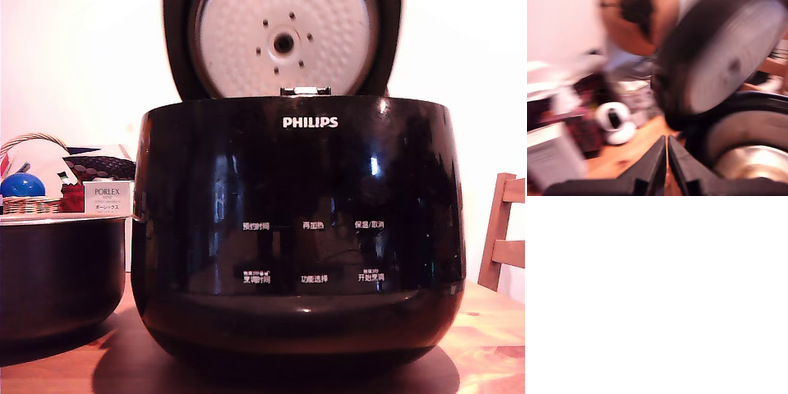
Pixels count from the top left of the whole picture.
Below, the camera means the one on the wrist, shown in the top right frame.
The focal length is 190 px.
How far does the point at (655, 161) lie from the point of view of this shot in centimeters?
9.4
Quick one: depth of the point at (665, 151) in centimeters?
11.4
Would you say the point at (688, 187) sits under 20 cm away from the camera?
Yes.
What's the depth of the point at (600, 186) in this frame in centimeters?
5.7
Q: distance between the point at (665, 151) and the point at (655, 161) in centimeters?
2.1
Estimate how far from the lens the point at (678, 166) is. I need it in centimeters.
9.0
